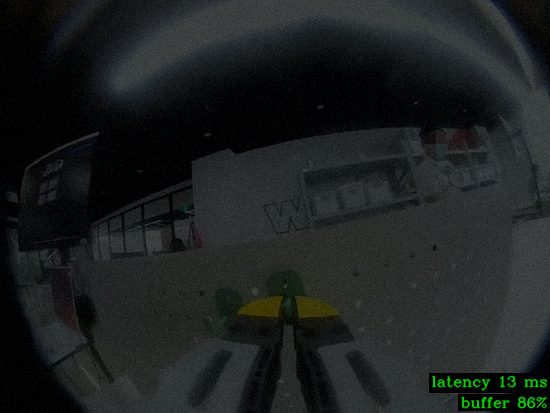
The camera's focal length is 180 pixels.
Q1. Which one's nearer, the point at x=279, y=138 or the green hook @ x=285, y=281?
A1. The green hook @ x=285, y=281.

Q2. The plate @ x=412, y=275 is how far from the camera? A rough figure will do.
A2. 12 cm.

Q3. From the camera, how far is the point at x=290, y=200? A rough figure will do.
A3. 269 cm.

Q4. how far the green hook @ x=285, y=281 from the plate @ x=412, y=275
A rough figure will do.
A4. 10 cm.

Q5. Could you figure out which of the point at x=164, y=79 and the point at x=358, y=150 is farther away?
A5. The point at x=358, y=150.

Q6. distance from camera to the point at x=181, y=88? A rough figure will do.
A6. 141 cm.

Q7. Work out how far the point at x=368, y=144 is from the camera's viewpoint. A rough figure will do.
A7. 269 cm.

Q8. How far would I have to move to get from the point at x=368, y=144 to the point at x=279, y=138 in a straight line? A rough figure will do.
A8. 149 cm.

